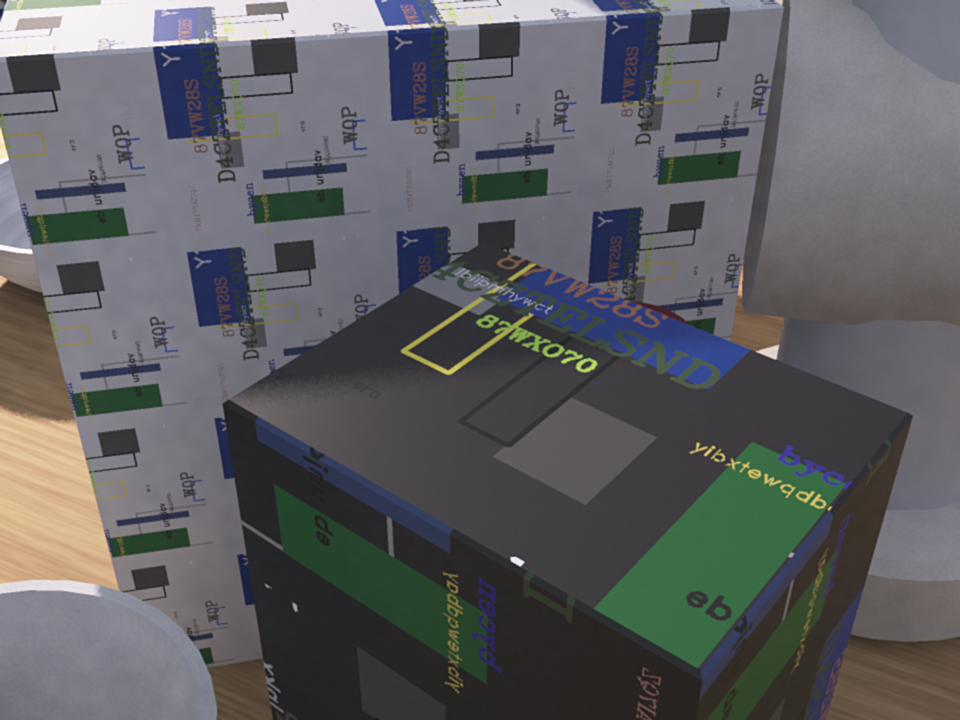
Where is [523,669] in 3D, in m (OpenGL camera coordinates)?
(0.007, -0.046, -0.171)

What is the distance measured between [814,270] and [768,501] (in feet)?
0.498

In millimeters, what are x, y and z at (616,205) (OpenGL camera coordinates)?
(34, 39, -288)

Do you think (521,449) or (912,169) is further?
(912,169)

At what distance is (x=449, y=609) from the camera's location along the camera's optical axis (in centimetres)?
17.7

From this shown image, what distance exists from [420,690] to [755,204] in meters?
0.211

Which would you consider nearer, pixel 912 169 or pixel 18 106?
pixel 18 106

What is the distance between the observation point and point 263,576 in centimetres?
21.3

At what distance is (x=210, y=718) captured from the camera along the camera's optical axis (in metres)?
0.222

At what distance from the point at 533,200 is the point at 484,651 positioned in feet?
0.446

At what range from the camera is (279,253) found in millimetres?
275

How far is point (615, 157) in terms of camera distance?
0.917 ft

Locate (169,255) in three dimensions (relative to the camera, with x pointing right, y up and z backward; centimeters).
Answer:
(-7.3, 2.5, -26.9)

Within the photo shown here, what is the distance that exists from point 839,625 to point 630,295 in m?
0.119

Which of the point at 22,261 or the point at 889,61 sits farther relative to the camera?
the point at 22,261

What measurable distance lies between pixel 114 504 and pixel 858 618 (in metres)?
0.226

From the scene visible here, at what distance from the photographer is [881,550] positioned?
1.138 feet

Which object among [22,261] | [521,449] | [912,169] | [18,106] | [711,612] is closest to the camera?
[711,612]

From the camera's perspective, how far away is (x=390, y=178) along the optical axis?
270 millimetres

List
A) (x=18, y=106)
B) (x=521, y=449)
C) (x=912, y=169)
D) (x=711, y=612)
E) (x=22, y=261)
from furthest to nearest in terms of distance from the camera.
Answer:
1. (x=22, y=261)
2. (x=912, y=169)
3. (x=18, y=106)
4. (x=521, y=449)
5. (x=711, y=612)

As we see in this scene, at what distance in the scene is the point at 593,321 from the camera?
0.212 metres

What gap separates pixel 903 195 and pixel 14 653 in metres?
0.241

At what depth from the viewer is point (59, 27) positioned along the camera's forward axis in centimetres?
25.1
